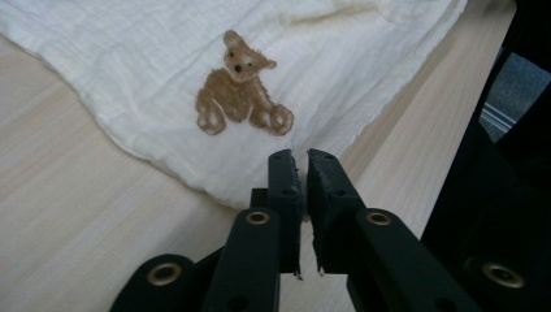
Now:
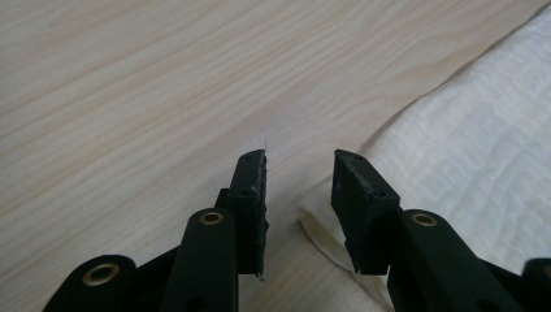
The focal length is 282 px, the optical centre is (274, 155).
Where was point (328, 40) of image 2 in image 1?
out of view
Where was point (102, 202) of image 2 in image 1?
out of view
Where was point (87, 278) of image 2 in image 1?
on the gripper
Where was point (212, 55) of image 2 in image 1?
out of view
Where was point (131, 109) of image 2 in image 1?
out of view
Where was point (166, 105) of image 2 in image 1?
out of view
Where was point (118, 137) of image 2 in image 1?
out of view
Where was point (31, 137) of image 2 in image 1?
out of view
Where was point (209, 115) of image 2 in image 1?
out of view
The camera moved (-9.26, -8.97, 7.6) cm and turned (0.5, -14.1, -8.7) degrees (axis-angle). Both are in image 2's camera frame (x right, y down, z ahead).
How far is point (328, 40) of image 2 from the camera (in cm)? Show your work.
Same point in image 1: out of view, so can't triangulate
Estimated depth ≈ 16.7 cm
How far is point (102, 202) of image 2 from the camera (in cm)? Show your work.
Same point in image 1: out of view, so can't triangulate
Estimated depth ≈ 12.5 cm
